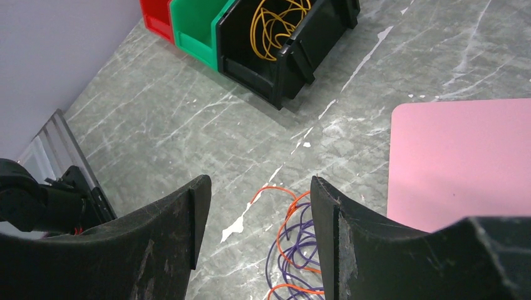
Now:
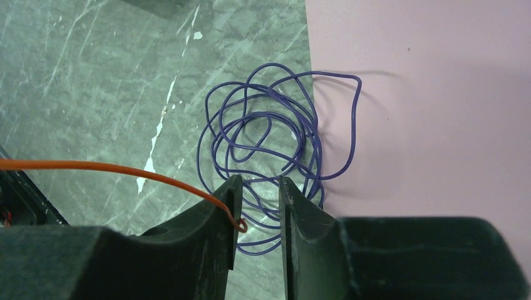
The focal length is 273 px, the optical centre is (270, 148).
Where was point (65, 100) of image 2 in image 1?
[175, 154]
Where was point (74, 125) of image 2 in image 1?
[176, 174]
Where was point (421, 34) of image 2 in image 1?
[462, 188]
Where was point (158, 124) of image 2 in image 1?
[256, 194]
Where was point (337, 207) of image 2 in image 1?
hidden
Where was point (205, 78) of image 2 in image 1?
[305, 173]
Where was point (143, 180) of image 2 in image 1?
[229, 232]
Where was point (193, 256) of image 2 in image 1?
on the gripper
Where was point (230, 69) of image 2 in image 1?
[327, 173]
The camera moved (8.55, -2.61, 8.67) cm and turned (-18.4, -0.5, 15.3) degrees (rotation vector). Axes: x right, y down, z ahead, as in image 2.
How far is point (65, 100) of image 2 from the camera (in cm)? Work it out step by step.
Same point in image 1: (175, 154)
Lens distortion: small
Corrected for the turn = (175, 154) rotated by (18.4, 0.5, -15.3) degrees = (168, 91)
Shift in x = 168 - 65 = 103 px
Pixels from centre = 168 - 270 = -102 px
Depth = (focal length * move right - pixels from centre * move ahead) / shift = (273 * 8.55 - (-102) * 8.67) / 103 = (2334.15 - (-884.34)) / 103 = 3218.49 / 103 = 31.2 cm
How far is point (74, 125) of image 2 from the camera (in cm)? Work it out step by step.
Same point in image 1: (176, 174)
Lens distortion: small
Corrected for the turn = (176, 174) rotated by (18.4, 0.5, -15.3) degrees = (177, 110)
Shift in x = 177 - 74 = 103 px
Pixels from centre = 177 - 270 = -93 px
Depth = (focal length * move right - pixels from centre * move ahead) / shift = (273 * 8.55 - (-93) * 8.67) / 103 = (2334.15 - (-806.31)) / 103 = 3140.46 / 103 = 30.5 cm
